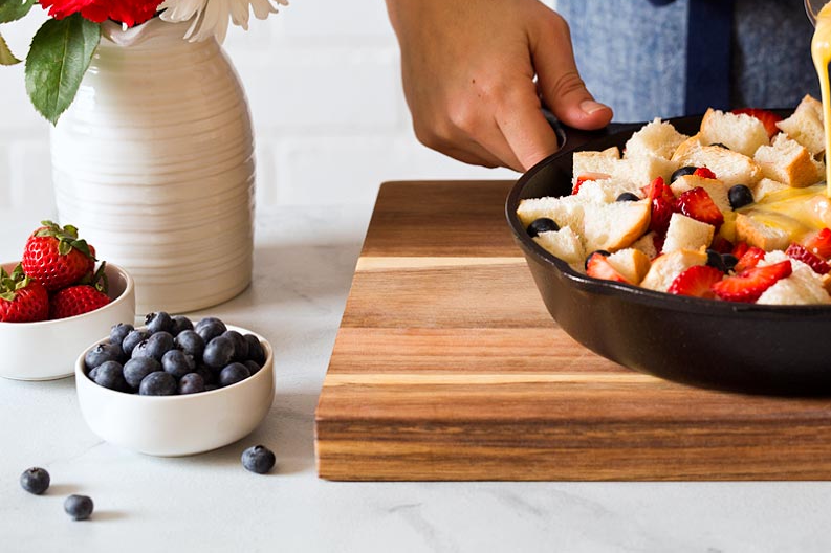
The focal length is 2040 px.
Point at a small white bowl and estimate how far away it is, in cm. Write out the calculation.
Position in the image: (176, 413)
Edge pixels: (84, 419), (271, 405)
Apparent span = √((271 − 84)² + (419 − 405)²) = 188 px
Real span ≈ 9.4 cm
Distance = focal length × real span ÷ apparent span = 2040 × 9.4 ÷ 188 = 102.0 cm
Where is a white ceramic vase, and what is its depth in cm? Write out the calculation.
Position in the image: (160, 167)
Edge pixels: (135, 28), (188, 310)
Apparent span = √((188 − 135)² + (310 − 28)²) = 287 px
Real span ≈ 16.7 cm
Distance = focal length × real span ÷ apparent span = 2040 × 16.7 ÷ 287 = 118.7 cm
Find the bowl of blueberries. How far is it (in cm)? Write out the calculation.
Position in the image: (175, 383)
Edge pixels: (77, 391), (275, 379)
Apparent span = √((275 − 77)² + (391 − 379)²) = 198 px
Real span ≈ 10.1 cm
Distance = focal length × real span ÷ apparent span = 2040 × 10.1 ÷ 198 = 104.1 cm
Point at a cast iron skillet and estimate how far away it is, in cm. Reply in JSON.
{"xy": [800, 328], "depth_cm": 99.5}
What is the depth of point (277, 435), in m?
1.07
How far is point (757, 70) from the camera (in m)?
1.49
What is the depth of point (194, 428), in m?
1.02
